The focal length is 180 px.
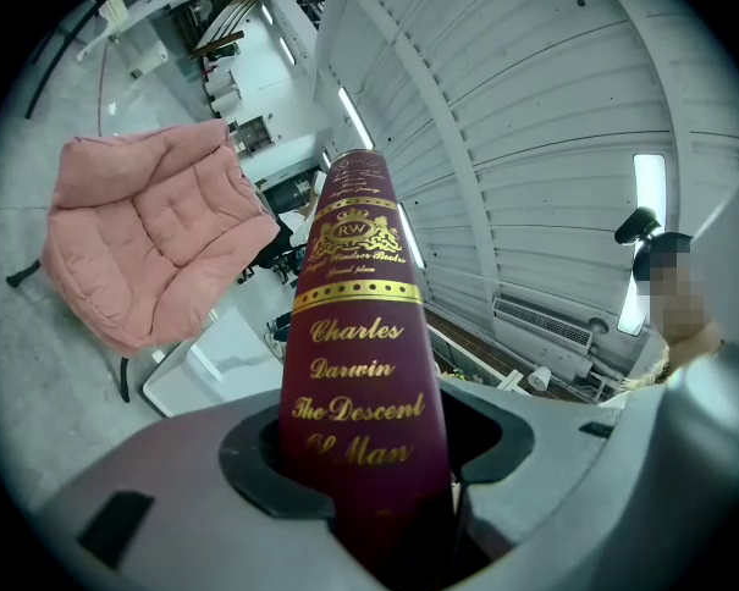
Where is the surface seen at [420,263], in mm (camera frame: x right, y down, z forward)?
(910, -577, 3180)

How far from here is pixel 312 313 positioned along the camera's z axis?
0.08 m

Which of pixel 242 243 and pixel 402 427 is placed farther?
pixel 242 243

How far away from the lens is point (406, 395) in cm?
6.3

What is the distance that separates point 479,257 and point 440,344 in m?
1.32

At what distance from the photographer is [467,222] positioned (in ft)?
7.12

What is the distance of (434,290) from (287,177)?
4.94m

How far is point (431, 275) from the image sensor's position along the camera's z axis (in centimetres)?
376.9

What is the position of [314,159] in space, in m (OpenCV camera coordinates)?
(-1.585, -3.832, 4.419)

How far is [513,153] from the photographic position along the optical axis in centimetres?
113.1

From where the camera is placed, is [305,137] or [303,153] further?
[303,153]

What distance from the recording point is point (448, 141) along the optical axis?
4.929 ft

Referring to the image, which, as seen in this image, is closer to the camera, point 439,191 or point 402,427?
point 402,427

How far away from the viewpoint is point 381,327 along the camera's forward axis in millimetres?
74

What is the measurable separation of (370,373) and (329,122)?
18.291 feet

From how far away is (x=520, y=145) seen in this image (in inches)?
40.46

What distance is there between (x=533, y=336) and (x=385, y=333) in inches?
99.05

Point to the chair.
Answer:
(143,230)
